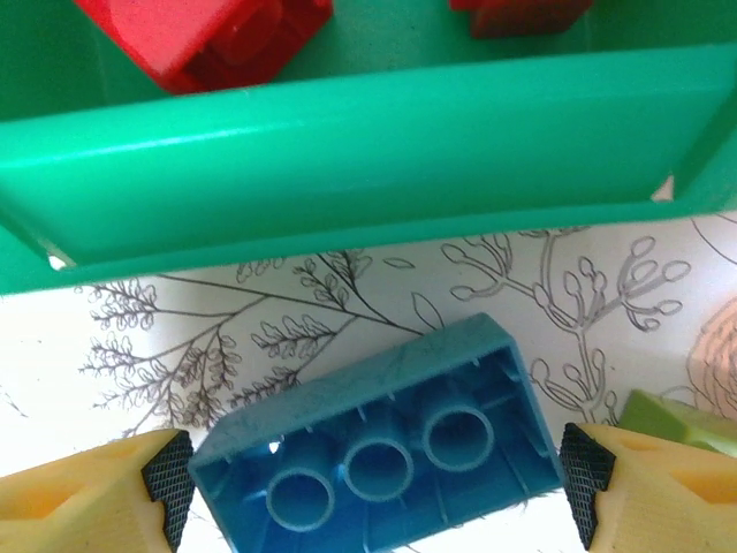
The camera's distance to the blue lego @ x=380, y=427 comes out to 84 mm.
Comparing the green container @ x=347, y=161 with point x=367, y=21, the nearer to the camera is the green container @ x=347, y=161.
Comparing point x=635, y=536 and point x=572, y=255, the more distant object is point x=572, y=255.
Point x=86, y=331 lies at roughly 101 mm from the camera.
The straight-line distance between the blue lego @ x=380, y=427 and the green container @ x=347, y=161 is 51 mm.
